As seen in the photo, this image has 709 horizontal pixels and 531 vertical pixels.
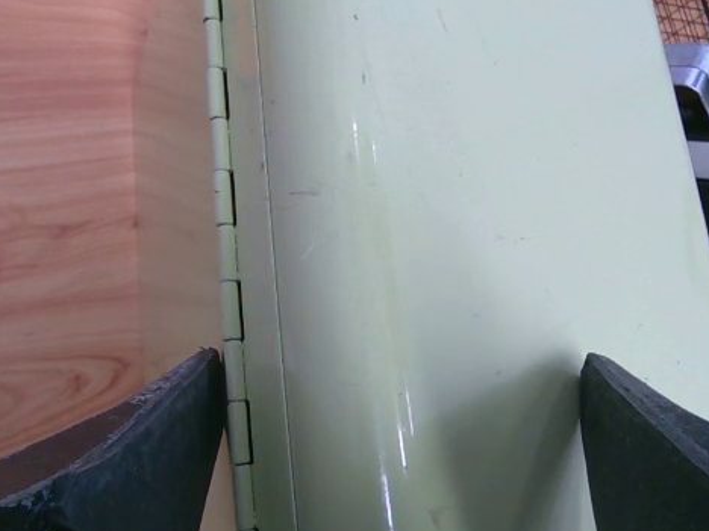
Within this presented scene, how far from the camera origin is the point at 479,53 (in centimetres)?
15.2

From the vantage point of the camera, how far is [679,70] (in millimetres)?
251

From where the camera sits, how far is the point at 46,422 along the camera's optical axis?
263mm

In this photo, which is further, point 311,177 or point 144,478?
point 311,177

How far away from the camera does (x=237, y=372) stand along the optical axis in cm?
12.8

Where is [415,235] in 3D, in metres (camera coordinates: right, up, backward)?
(0.012, 0.006, -0.131)

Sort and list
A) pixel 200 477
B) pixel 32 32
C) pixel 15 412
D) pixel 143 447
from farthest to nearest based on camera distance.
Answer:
pixel 32 32 → pixel 15 412 → pixel 200 477 → pixel 143 447

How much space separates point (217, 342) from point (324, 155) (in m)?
0.04

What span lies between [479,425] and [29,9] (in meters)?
0.29

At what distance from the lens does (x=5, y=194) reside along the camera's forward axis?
28.1 cm

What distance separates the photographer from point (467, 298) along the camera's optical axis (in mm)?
132

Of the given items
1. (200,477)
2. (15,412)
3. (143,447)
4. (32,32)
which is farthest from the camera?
(32,32)

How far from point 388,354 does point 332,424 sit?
16mm

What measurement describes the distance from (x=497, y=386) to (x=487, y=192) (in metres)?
0.04

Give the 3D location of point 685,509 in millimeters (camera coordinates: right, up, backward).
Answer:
(47, -34, -87)

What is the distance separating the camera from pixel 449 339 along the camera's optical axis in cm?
12.7

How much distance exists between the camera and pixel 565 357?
0.451 ft

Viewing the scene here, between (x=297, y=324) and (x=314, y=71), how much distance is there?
0.05 metres

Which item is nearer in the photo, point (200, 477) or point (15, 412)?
point (200, 477)

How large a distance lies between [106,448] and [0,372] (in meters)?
0.20

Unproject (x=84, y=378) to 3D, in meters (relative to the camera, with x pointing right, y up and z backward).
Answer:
(-0.109, -0.046, -0.272)

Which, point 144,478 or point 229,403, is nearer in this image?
point 144,478

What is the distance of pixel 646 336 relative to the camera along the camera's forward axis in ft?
0.49
